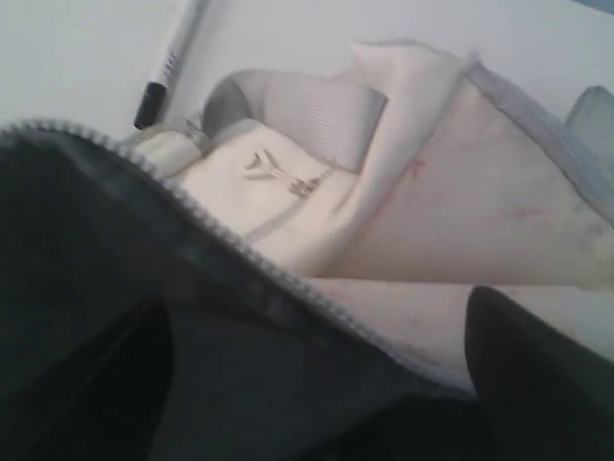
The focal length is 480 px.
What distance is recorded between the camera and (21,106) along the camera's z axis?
13.57 inches

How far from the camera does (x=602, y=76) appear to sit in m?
0.404

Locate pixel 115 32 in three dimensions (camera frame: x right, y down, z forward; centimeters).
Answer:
(-14.8, -15.4, 37.4)

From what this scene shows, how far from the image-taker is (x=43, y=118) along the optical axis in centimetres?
34.4

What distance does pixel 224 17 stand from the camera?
0.389 metres

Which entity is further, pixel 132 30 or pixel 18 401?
pixel 132 30

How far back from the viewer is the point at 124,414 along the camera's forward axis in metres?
0.095

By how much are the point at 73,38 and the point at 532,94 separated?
14.30 inches

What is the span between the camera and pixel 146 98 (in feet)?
1.151

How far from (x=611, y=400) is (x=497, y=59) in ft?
1.264

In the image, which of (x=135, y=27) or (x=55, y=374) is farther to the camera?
(x=135, y=27)

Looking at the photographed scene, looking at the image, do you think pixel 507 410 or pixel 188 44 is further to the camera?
pixel 188 44

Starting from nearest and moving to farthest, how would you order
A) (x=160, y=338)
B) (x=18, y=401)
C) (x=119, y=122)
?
(x=18, y=401), (x=160, y=338), (x=119, y=122)

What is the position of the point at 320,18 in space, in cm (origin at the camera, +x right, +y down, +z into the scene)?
(1.1, -17.6, 39.9)

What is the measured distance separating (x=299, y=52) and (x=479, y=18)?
0.530 ft

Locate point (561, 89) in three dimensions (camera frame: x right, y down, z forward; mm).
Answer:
(208, -115, 397)

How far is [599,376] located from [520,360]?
1.7 cm

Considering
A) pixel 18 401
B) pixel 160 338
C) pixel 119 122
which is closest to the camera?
pixel 18 401

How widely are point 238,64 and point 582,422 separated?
0.354 meters

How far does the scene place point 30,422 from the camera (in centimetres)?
7.1

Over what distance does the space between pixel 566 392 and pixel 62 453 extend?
0.077 m

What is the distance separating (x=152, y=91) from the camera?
35.2 cm

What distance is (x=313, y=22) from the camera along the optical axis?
39.7 cm
